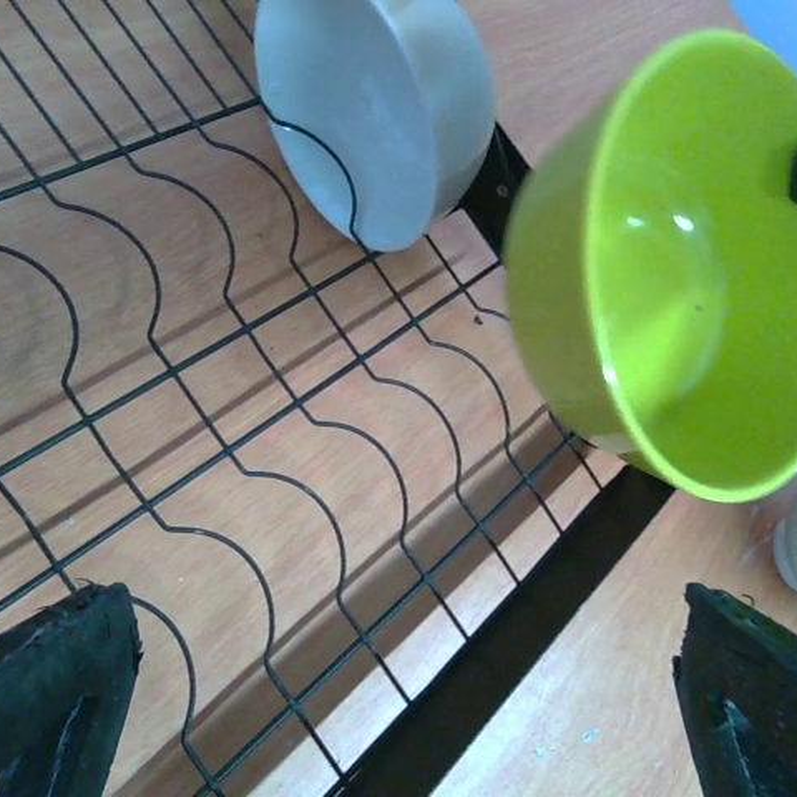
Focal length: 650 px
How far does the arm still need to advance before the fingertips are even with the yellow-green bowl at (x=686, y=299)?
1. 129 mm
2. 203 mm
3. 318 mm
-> 1. 129 mm
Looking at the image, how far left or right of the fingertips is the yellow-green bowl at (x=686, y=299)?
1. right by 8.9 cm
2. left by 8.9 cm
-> 1. right by 8.9 cm
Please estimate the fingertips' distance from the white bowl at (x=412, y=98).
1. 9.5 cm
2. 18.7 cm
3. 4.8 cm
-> 2. 18.7 cm
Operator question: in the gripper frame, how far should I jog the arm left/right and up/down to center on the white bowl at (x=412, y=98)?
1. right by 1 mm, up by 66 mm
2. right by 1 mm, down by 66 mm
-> 1. right by 1 mm, up by 66 mm
